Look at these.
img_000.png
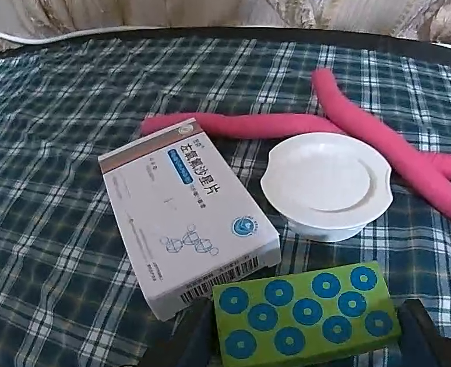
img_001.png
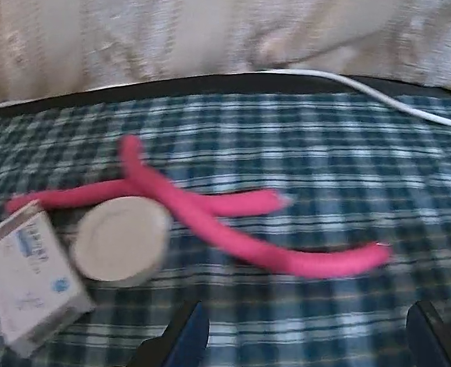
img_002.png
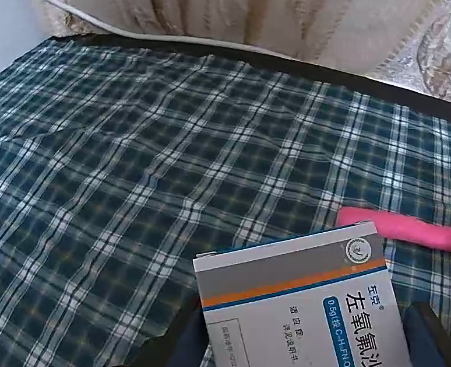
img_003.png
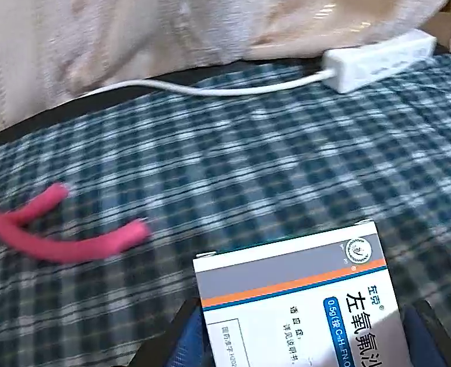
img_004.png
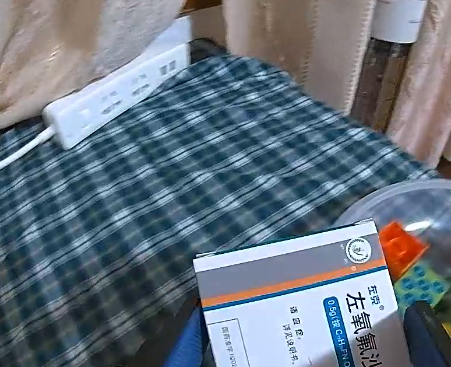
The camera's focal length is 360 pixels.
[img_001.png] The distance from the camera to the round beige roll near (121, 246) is 0.215 m.
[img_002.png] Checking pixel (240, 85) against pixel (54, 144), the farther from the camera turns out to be pixel (240, 85).
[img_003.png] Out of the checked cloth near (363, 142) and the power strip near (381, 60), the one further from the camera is the power strip.
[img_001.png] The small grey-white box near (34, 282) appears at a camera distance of 0.200 m.
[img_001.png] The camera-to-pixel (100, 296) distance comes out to 0.213 m.
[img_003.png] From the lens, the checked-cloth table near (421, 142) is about 0.303 m away.
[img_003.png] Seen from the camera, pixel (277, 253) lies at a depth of 0.112 m.
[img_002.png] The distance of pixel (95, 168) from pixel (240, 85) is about 0.145 m.
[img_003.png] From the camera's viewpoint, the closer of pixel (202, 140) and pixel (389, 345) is pixel (389, 345).
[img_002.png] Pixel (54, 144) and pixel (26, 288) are 0.118 m apart.
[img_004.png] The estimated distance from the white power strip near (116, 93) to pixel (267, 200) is 0.207 m.
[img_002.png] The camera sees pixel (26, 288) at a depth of 0.180 m.
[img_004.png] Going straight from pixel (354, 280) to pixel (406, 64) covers 0.580 m.
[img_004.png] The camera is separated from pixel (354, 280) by 0.106 m.
